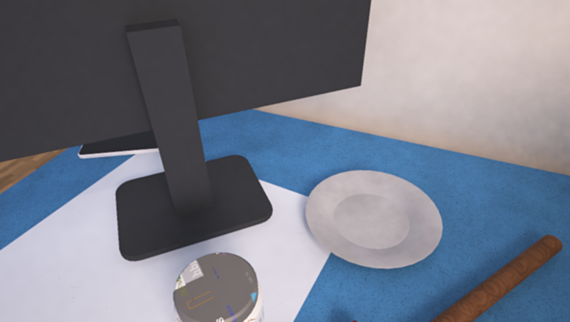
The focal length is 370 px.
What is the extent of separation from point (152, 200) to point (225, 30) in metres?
0.285

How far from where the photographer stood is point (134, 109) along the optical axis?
458 millimetres

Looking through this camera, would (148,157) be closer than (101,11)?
No

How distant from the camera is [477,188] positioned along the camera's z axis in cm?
60.2

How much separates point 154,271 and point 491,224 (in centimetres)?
47.4

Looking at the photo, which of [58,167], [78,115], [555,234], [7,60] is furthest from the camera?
[58,167]

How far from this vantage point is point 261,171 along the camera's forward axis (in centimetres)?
64.3

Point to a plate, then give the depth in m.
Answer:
(374, 219), 0.545 m

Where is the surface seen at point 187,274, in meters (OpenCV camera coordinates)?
(-0.080, 0.094, 0.308)

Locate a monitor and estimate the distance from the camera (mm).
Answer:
(230, 71), 478 mm

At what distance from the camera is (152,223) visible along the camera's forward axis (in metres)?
0.538

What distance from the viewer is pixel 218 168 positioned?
63.4cm

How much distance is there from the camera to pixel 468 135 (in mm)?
692

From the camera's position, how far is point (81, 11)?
37.8cm

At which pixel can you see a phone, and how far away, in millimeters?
(121, 145), 694 millimeters

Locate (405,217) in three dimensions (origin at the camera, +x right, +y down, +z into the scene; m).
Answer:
(0.177, 0.082, 0.548)

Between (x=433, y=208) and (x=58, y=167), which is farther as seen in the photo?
(x=58, y=167)

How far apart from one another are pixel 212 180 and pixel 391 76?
1.227 ft

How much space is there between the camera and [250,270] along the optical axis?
1.017 ft

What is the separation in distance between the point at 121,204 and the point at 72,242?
8.3 centimetres
